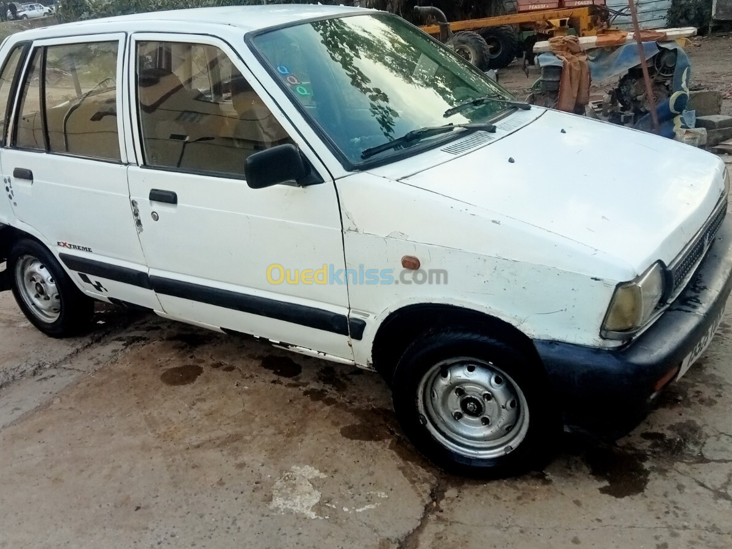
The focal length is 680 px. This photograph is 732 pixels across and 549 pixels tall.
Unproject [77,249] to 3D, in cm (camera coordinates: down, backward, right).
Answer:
(-14, -379, -163)

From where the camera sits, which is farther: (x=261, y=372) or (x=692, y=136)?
(x=692, y=136)

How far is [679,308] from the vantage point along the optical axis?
2623mm

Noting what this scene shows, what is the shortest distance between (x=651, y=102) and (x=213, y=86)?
535 cm

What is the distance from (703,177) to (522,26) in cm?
1301

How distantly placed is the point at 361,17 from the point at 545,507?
2575 mm

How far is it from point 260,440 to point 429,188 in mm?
1472

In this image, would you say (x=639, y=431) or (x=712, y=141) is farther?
(x=712, y=141)

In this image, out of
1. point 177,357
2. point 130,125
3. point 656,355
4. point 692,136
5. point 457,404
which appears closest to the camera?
point 656,355

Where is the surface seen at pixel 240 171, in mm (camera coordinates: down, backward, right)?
(-460, -2999, -560)

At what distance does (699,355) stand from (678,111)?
5557mm

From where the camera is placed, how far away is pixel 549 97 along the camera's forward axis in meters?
8.18

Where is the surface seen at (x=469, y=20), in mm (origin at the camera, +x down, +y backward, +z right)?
(-5986, -15962, 2433)

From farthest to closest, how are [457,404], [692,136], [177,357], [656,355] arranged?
[692,136], [177,357], [457,404], [656,355]

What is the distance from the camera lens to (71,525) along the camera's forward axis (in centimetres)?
275

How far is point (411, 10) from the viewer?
1449 cm

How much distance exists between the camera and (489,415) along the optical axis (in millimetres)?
2723

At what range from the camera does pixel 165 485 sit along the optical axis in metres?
2.94

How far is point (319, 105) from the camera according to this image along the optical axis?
2.88 metres

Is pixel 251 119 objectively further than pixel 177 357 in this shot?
No

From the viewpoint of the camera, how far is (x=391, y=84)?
315 cm

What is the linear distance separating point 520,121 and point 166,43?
176cm

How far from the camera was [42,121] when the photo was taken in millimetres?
3834
